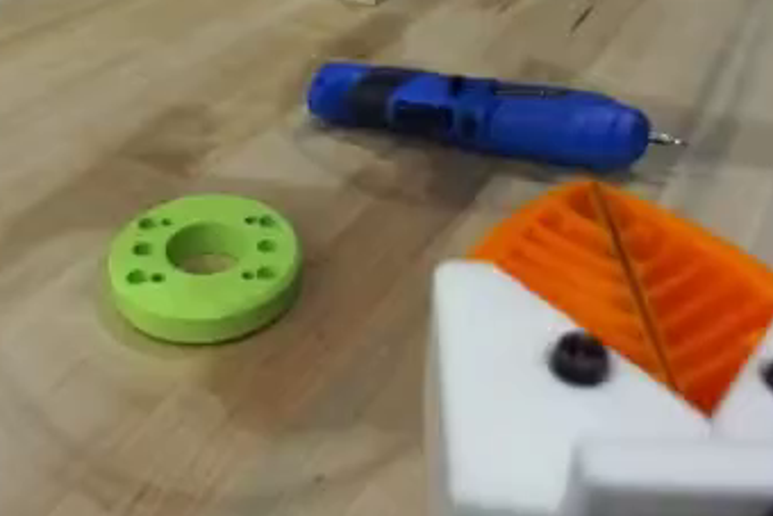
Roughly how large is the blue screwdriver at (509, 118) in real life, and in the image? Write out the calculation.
Actual size ≈ 24.1 cm
Opposite edges: (310, 90), (682, 143)
Apparent size = √((682 − 310)² + (143 − 90)²) = 376 px
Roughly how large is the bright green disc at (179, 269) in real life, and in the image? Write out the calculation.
Actual size ≈ 8.5 cm
Opposite edges: (107, 269), (298, 269)
Apparent size = 298 − 107 = 191 px
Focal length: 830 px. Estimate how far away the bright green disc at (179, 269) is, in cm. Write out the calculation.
Distance from the camera = focal length × actual size ÷ apparent size = 830 × 8.5 ÷ 191 = 36.9 cm
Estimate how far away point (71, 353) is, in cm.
35.7
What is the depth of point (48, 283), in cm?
39.1
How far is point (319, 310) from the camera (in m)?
0.388
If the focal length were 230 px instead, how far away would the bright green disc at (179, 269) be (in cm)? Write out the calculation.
Distance from the camera = focal length × actual size ÷ apparent size = 230 × 8.5 ÷ 191 = 10.2 cm
